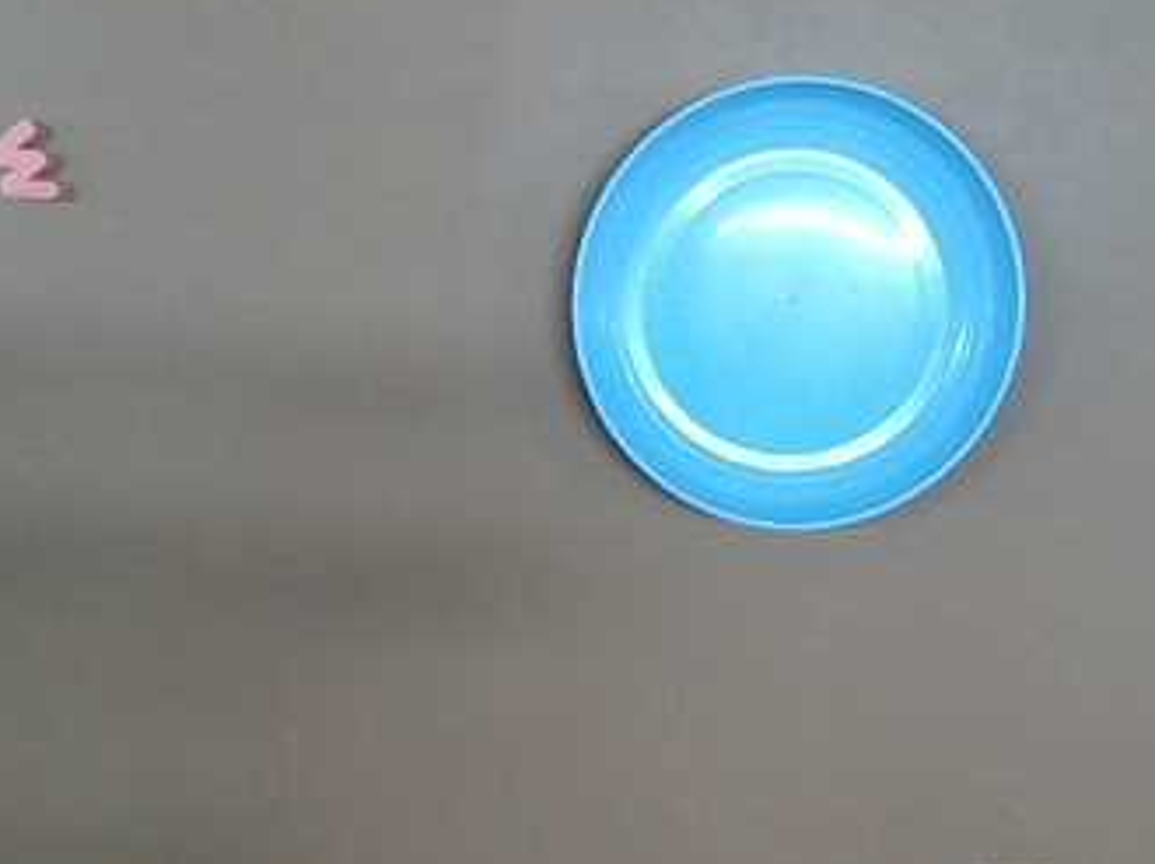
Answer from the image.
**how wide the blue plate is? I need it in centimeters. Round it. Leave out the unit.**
20

